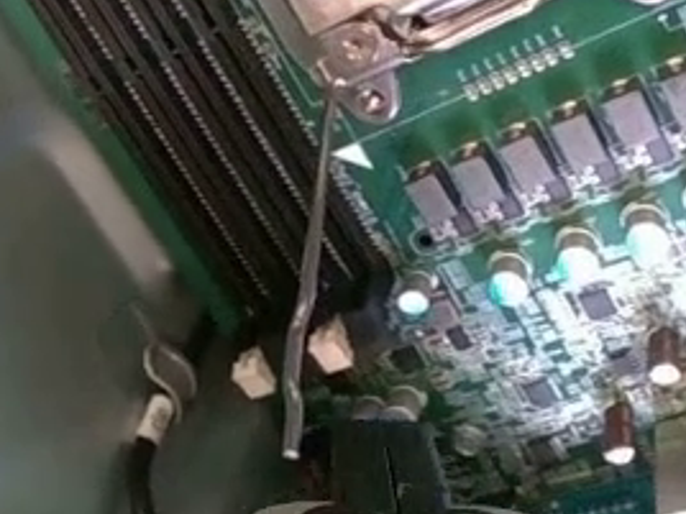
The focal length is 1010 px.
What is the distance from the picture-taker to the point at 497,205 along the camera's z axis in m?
0.205

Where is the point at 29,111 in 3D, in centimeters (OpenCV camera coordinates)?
(-6.8, -3.1, 21.3)

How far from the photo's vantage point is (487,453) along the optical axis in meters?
0.241

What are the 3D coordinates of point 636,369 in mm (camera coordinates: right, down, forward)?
(62, 24, 218)

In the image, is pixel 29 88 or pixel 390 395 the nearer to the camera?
pixel 29 88

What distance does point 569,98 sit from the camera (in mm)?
190

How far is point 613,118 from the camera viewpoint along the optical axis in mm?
183

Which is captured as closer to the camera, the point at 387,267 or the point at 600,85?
the point at 600,85

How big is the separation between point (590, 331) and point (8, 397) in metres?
0.118

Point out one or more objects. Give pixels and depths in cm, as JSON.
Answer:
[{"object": "thin socket lever", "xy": [308, 277], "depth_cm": 20.7}]

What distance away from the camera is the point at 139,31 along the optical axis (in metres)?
0.204

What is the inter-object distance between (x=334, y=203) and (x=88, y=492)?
7.5cm

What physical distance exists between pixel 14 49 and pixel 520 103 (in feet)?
0.353

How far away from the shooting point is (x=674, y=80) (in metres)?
0.176

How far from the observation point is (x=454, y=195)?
203 mm

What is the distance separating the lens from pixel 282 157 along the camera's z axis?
208 millimetres

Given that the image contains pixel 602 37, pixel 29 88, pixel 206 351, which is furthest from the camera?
pixel 206 351

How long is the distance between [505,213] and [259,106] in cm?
5.4
